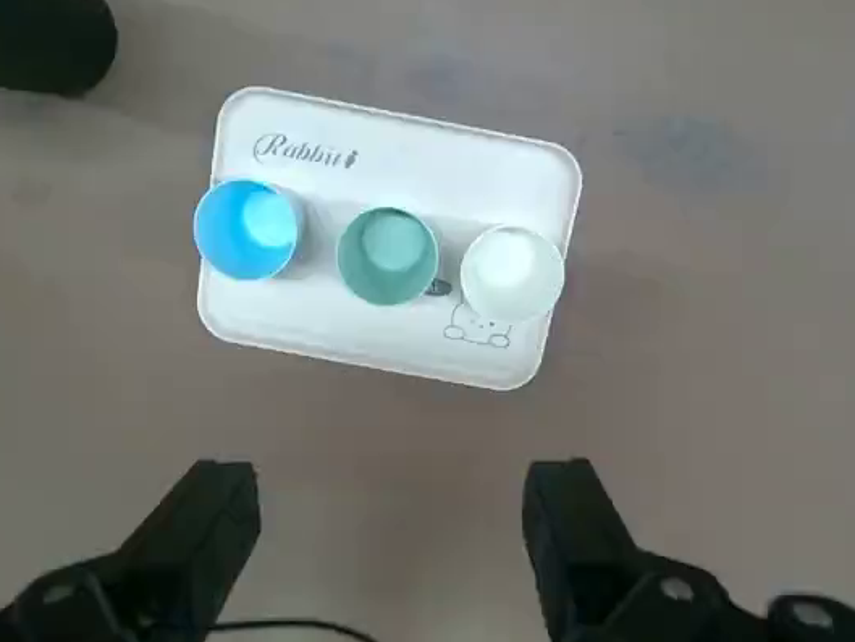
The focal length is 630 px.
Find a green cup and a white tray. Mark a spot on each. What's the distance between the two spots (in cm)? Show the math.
Green cup: at (387, 248), depth ≈ 53.3 cm
White tray: at (469, 181), depth ≈ 53.1 cm
Difference in the image plane ≈ 9.0 cm
Depth difference = 53.3 - 53.1 = 0.2 cm
Total distance = √(difference in the image plane² + depth difference²) = √(9.0² + 0.2²) = 9.0 cm
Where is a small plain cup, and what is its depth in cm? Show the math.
Location: (246, 222)
Edge pixels: (194, 229), (301, 229)
Size in the image = 301 - 194 = 107 px
Real size ≈ 8.5 cm
Distance = focal length × real size / size in the image = 630 × 8.5 / 107 = 50.0 cm
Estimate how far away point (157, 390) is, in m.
0.573
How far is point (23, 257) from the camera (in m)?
0.547
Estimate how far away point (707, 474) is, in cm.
59.1
